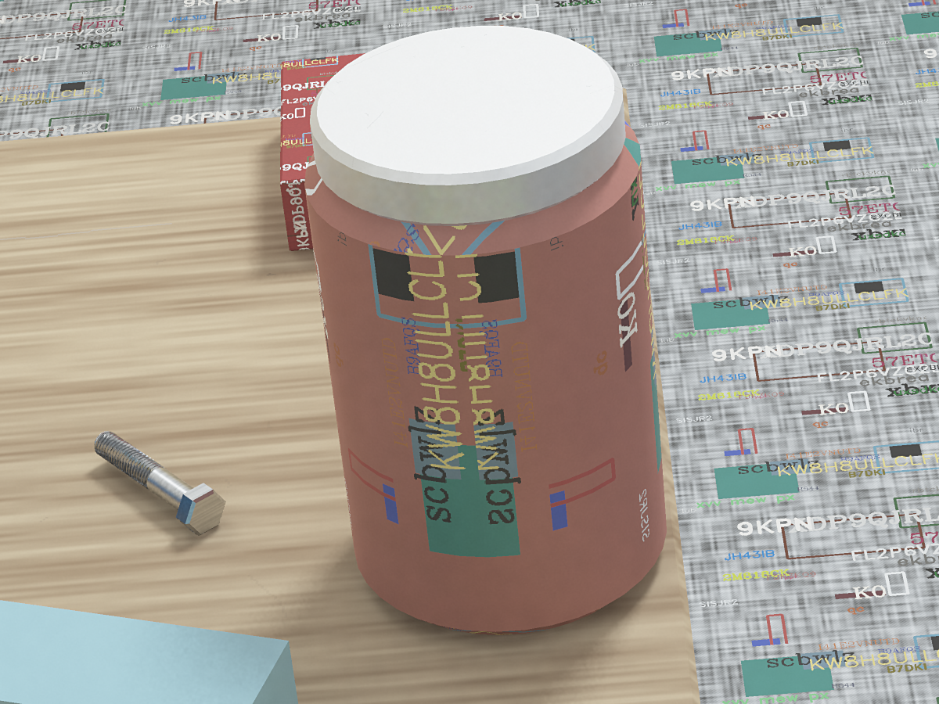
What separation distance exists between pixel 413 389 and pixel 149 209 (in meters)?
0.27

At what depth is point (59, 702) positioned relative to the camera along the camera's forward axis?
80.3 centimetres

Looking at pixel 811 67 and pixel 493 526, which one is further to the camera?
pixel 811 67

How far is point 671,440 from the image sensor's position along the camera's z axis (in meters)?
2.50

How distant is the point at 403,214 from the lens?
804mm

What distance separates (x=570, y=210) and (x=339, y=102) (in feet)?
0.22

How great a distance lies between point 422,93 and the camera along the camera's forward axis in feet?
2.72

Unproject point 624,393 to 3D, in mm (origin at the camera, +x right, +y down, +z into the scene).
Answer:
(40, 11, 845)

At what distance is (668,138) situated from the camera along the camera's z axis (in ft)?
9.44

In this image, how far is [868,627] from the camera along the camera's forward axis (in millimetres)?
2289

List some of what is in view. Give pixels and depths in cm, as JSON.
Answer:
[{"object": "jar", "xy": [488, 326], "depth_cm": 81.4}]

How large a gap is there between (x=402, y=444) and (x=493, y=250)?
0.07 meters

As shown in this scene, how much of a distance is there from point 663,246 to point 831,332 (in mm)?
195

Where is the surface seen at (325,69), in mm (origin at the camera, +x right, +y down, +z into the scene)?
(-48, -94, 1092)

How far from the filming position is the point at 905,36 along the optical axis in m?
2.99

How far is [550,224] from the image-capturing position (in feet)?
2.64

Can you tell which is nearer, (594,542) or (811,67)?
(594,542)

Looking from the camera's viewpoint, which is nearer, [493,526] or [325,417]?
[493,526]
